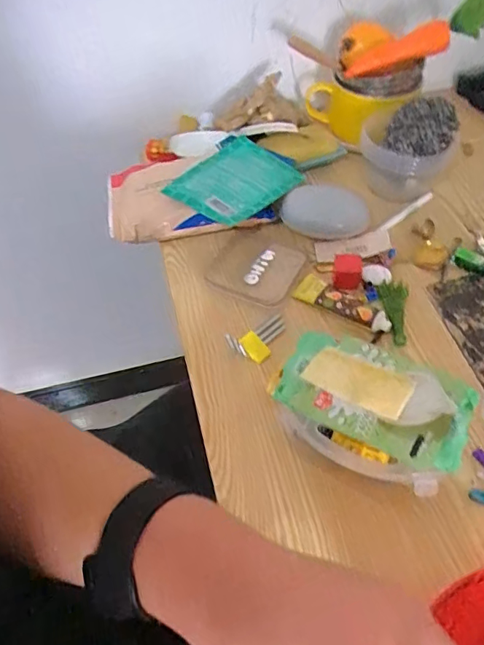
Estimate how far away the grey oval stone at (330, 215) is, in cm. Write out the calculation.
Endpoints: (279, 211), (369, 215)
Physical size ≈ 12.3 cm
Size in pixels = √((369 - 279)² + (215 - 211)²) = 90 px
Focal length ≈ 480 px
Depth = focal length · physical size / size in pixels = 480 · 12.3 / 90 = 65.6 cm
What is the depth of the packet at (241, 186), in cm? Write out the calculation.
Endpoints: (162, 193), (302, 176)
Physical size ≈ 20.1 cm
Size in pixels = √((302 - 162)² + (193 - 176)²) = 141 px
Depth = focal length · physical size / size in pixels = 480 · 20.1 / 141 = 68.4 cm
